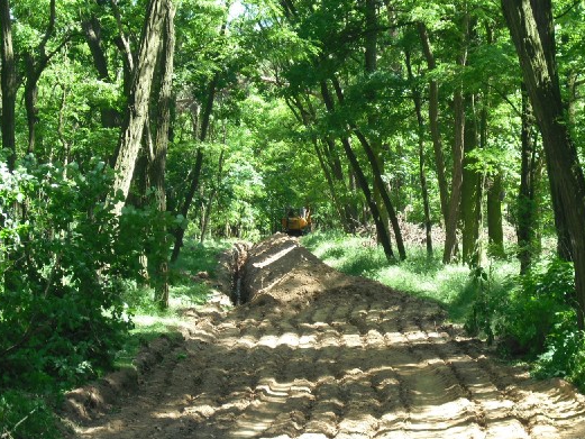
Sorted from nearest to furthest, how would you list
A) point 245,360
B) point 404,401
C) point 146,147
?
point 404,401
point 245,360
point 146,147

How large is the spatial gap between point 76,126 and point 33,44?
8025 mm

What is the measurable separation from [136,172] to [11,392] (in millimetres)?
17374

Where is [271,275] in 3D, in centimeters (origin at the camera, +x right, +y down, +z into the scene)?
(-64, 168, 2475)

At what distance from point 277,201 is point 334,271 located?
41.8 meters

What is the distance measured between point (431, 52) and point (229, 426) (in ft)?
52.6

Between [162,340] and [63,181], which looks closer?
[63,181]

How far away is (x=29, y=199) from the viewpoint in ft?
33.7

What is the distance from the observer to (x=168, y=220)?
10.3m

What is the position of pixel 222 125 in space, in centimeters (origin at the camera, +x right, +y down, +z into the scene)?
(-333, -452, 3955)

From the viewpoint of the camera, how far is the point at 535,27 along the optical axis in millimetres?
10287

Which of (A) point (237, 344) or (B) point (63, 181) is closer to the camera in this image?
(B) point (63, 181)

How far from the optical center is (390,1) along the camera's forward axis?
2175cm

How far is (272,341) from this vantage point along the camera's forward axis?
1450 centimetres

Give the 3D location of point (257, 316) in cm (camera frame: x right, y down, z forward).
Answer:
(-75, 210, 1794)

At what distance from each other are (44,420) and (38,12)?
1428 cm

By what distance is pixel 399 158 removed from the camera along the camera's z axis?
110ft

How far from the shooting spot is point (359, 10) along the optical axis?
22.2 m

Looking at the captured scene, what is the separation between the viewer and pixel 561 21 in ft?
46.9

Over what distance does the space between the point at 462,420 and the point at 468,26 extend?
13.5 meters

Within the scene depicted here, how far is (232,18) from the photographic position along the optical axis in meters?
20.6

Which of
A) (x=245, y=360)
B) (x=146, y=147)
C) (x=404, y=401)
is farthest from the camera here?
(x=146, y=147)

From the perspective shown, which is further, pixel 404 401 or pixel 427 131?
pixel 427 131
